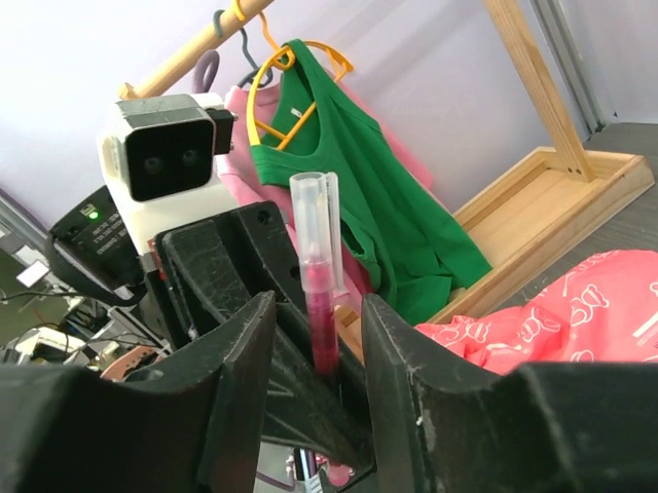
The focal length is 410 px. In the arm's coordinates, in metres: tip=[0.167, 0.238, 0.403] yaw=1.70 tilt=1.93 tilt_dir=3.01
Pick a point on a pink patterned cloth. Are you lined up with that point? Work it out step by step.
Pink patterned cloth: at (597, 313)
Where the gripper would land if lowered vertically: (317, 299)
Offset right in the image ~ 0.160 m
Offset up in the image ~ 0.260 m (as if seen from straight overhead; perspective puts the point's pixel below the landing spot)
Image right, in the arm's axes = (cos(yaw), sin(yaw)) = (cos(1.70), sin(1.70)) = (-0.129, 0.992)
Image up, in the arm's axes = (-sin(yaw), cos(yaw)) = (-0.992, -0.129)
Move = offset right * image right + offset up * image up = 0.160 * (-0.129, 0.992) + 0.260 * (-0.992, -0.129) = (-0.279, 0.125) m
Goal = tip + move = (0.167, 0.238) + (-0.279, 0.125) = (-0.112, 0.363) m
Length of the move = sqrt((-0.279)**2 + 0.125**2) = 0.306 m
Lined up (within 0.02 m)? 0.306 >= 0.02, so no
